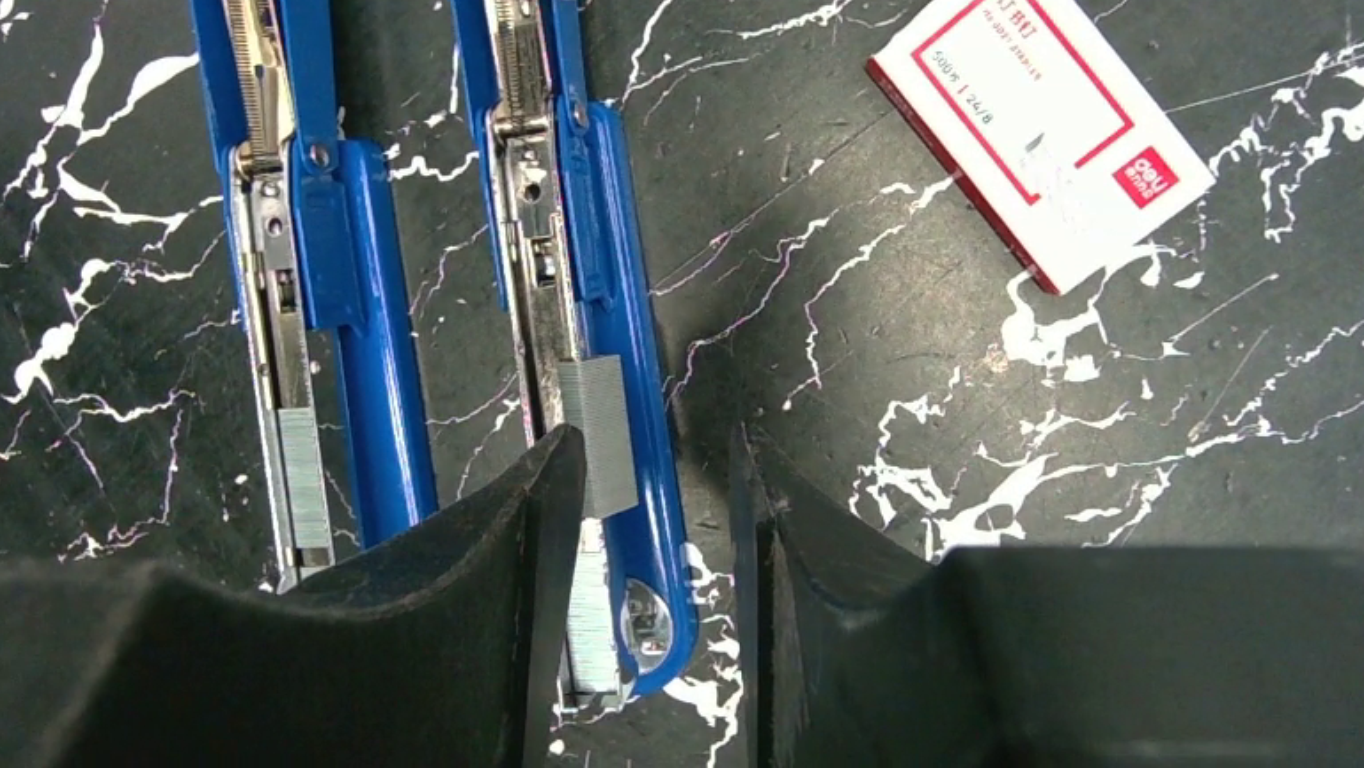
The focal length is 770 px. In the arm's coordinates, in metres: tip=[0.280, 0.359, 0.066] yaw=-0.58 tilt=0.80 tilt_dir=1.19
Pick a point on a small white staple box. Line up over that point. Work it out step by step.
Small white staple box: pixel (1003, 75)
Where the gripper would land: (696, 400)
Error right in the image ≈ 0.070 m
Error up in the image ≈ 0.074 m
Image right, in the arm's axes = (cos(yaw), sin(yaw)) = (cos(-0.58), sin(-0.58)) = (0.836, -0.548)
Image up, in the arm's axes = (-sin(yaw), cos(yaw)) = (0.548, 0.836)
Move = error right × image right + error up × image up = 0.070 × (0.836, -0.548) + 0.074 × (0.548, 0.836) = (0.099, 0.024) m
Goal = tip + move = (0.280, 0.359) + (0.099, 0.024) = (0.379, 0.383) m
Distance to move = √(0.099² + 0.024²) = 0.102 m
Lined up already (within 0.02 m)? 0.102 ≥ 0.02, so no
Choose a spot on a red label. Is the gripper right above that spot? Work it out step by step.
Red label: pixel (1143, 174)
Where the gripper would land: (696, 400)
Error right in the image ≈ 0.099 m
Error up in the image ≈ 0.053 m
Image right, in the arm's axes = (cos(yaw), sin(yaw)) = (cos(-0.58), sin(-0.58)) = (0.836, -0.548)
Image up, in the arm's axes = (-sin(yaw), cos(yaw)) = (0.548, 0.836)
Move = error right × image right + error up × image up = 0.099 × (0.836, -0.548) + 0.053 × (0.548, 0.836) = (0.112, -0.010) m
Goal = tip + move = (0.280, 0.359) + (0.112, -0.010) = (0.392, 0.349) m
Distance to move = √(0.112² + (-0.010)²) = 0.112 m
Lined up (within 0.02 m)? 0.112 ≥ 0.02, so no
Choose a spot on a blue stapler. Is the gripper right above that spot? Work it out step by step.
Blue stapler: pixel (552, 151)
Where the gripper would land: (696, 400)
Error right in the image ≈ -0.025 m
Error up in the image ≈ 0.058 m
Image right, in the arm's axes = (cos(yaw), sin(yaw)) = (cos(-0.58), sin(-0.58)) = (0.836, -0.548)
Image up, in the arm's axes = (-sin(yaw), cos(yaw)) = (0.548, 0.836)
Move = error right × image right + error up × image up = -0.025 × (0.836, -0.548) + 0.058 × (0.548, 0.836) = (0.011, 0.062) m
Goal = tip + move = (0.280, 0.359) + (0.011, 0.062) = (0.291, 0.421) m
Distance to move = √(0.011² + 0.062²) = 0.063 m
Lined up (within 0.02 m)? 0.063 ≥ 0.02, so no
